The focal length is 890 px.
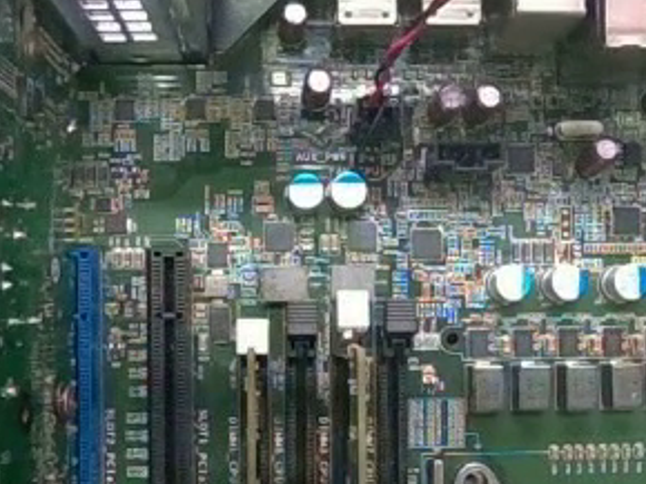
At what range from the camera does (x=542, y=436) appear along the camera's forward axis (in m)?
0.20

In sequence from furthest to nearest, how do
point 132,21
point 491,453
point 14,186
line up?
point 491,453 → point 132,21 → point 14,186

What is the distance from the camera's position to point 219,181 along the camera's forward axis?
0.20m

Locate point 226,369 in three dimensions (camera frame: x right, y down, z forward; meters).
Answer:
(-0.022, 0.028, 0.195)

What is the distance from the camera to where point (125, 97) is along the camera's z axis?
0.20m

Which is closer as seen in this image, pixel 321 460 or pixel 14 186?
pixel 14 186

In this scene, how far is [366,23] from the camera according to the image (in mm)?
188

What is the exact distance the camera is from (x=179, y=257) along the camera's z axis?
0.19m

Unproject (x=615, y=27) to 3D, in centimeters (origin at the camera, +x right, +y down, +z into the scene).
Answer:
(5.8, -4.2, 17.7)

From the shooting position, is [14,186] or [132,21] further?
[132,21]

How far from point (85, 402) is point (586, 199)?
0.12 m

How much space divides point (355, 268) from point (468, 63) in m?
0.05

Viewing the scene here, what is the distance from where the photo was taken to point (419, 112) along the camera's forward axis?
0.664 ft

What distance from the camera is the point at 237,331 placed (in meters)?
0.18

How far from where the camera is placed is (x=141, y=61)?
0.660ft

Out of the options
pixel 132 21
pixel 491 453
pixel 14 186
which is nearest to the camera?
pixel 14 186

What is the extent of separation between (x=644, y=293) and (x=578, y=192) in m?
0.03

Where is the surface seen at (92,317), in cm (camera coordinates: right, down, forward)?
(-5.0, 1.7, 19.1)

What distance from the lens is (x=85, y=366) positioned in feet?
0.62

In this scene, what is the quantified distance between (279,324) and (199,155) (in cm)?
4.2

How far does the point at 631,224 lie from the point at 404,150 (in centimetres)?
5.4

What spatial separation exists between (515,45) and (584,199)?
0.04 metres

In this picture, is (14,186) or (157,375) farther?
(157,375)
